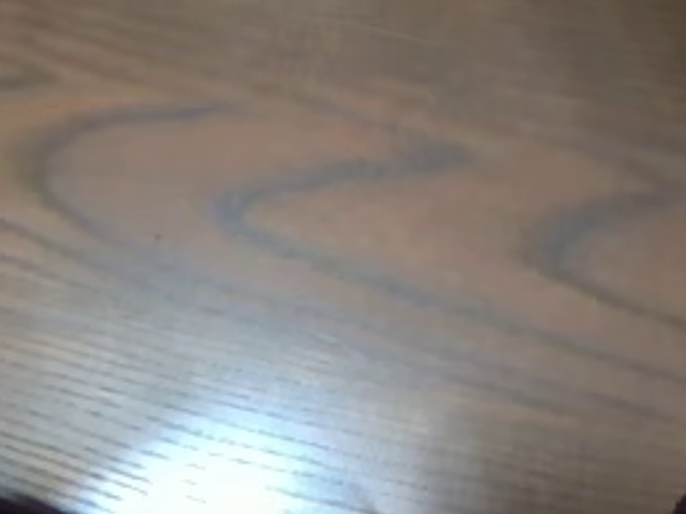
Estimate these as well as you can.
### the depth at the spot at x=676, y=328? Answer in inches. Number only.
14.3

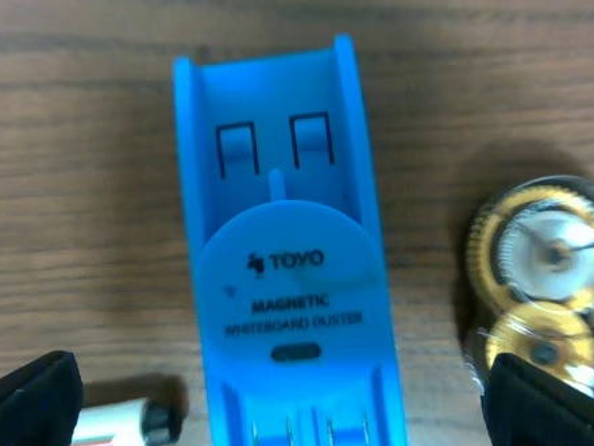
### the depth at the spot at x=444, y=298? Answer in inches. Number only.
5.5

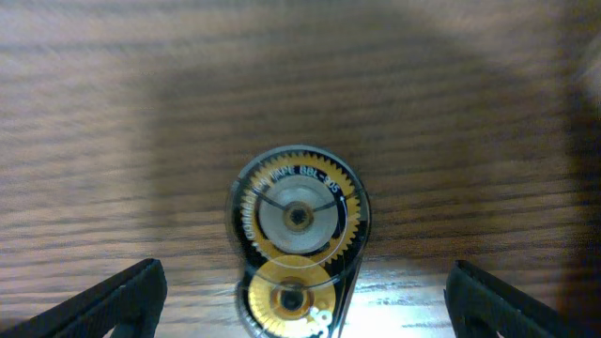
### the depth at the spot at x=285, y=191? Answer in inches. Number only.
3.8

